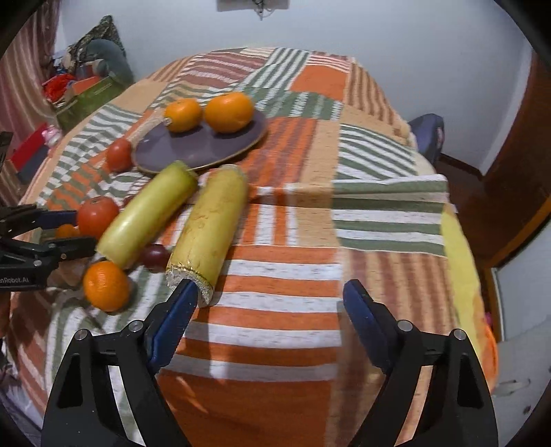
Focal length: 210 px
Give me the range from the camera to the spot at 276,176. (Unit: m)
0.209 metres
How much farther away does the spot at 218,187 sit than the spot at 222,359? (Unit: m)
0.046 metres
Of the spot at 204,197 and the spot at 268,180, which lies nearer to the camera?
The spot at 204,197
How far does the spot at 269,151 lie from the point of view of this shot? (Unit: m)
0.235 metres
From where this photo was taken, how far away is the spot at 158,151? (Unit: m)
0.253 metres
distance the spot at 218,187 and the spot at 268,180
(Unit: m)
0.064 metres
